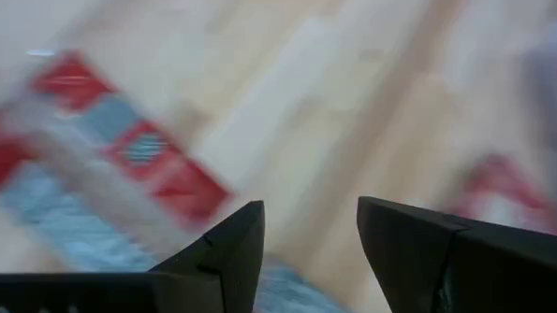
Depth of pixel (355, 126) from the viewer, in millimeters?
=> 276 millimeters
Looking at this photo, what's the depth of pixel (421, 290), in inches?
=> 2.6 inches
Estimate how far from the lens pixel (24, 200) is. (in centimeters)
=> 20.5 centimeters
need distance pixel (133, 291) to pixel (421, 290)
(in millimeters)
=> 58 millimeters
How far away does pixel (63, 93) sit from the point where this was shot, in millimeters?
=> 225 millimeters
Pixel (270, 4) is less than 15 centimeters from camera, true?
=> no
